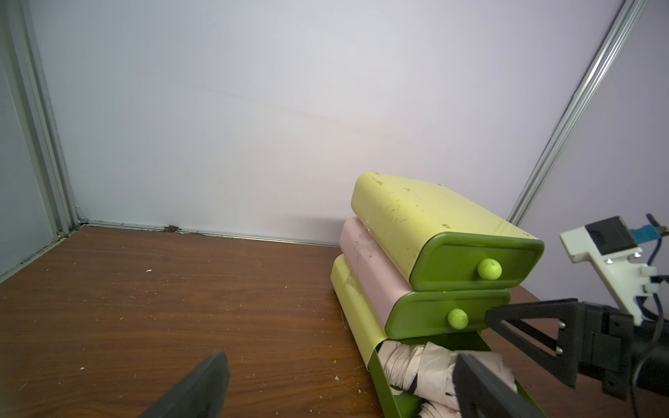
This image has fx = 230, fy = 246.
| horizontal and vertical end effector correction for the umbrella (cm; use signs: + is right and down) | +9.8, +17.6 |
| remaining stroke from the gripper tips to the umbrella (cm) | 11.8 |
| axial distance tip to the pink shell (cm) | 20.3 |
